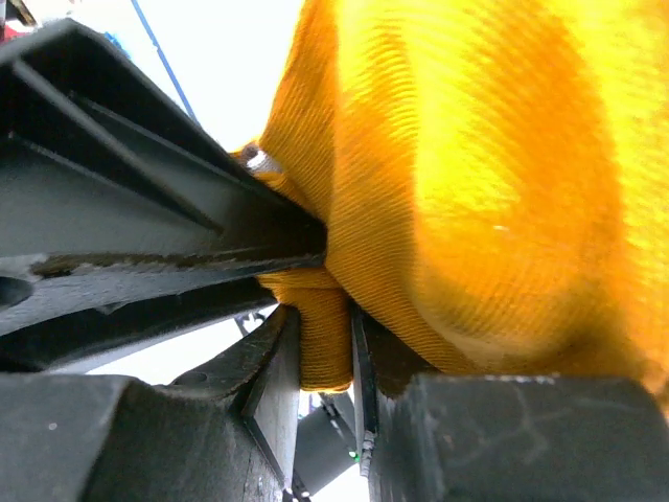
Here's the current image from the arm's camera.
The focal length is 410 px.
Prompt: Is the spot at pixel (54, 291) nearer the camera than the spot at pixel (317, 333), or is it the reverse?
Response: That would be the spot at pixel (54, 291).

Prompt: Estimate depth: the spot at pixel (318, 107).
Response: Around 3.6 inches.

Prompt: Let me know whether the spot at pixel (291, 195) is farther from the camera than 10 inches. True or false?
Response: false

Prompt: What is the distance between the camera and the spot at pixel (574, 221)?
Response: Estimated at 2.5 inches.

Prompt: What depth does the camera see the spot at pixel (41, 210) at?
Response: Around 2.9 inches.

Prompt: depth of the spot at pixel (53, 222)
Response: 2.9 inches from the camera.

